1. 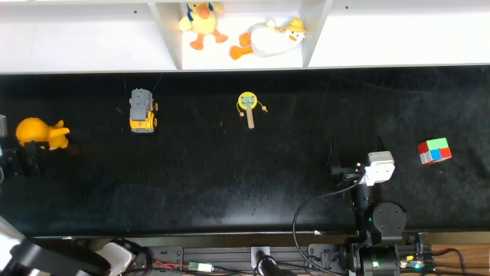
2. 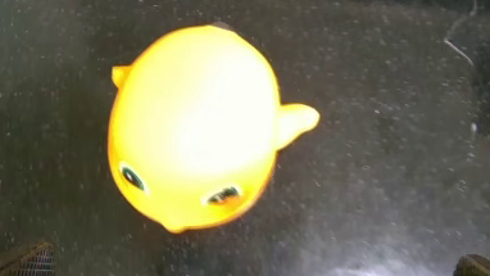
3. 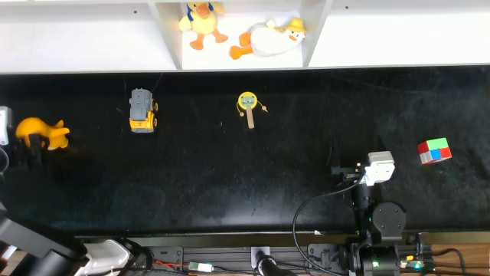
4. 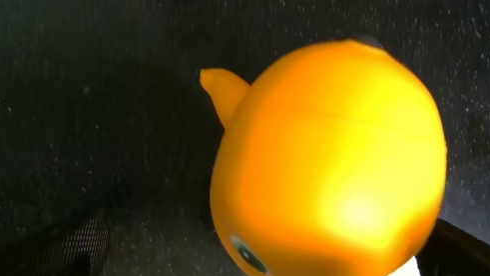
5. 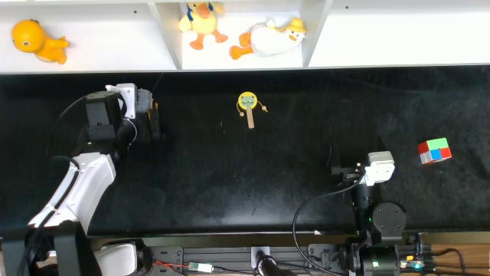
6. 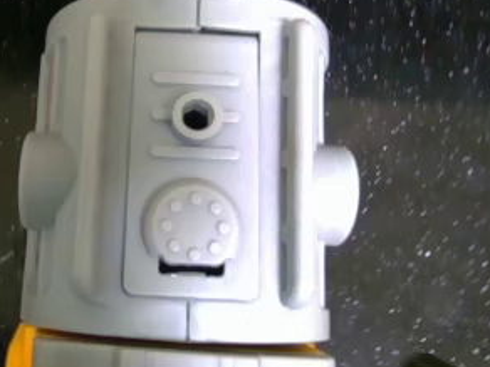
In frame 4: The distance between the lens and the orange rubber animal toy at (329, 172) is 7.1 cm.
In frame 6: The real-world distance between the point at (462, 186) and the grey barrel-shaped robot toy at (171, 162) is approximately 10.4 cm.
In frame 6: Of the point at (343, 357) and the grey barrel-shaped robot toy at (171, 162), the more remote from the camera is the point at (343, 357).
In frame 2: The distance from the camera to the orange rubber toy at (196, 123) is 12.3 cm.
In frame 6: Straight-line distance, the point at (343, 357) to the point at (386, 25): 9.3 cm.
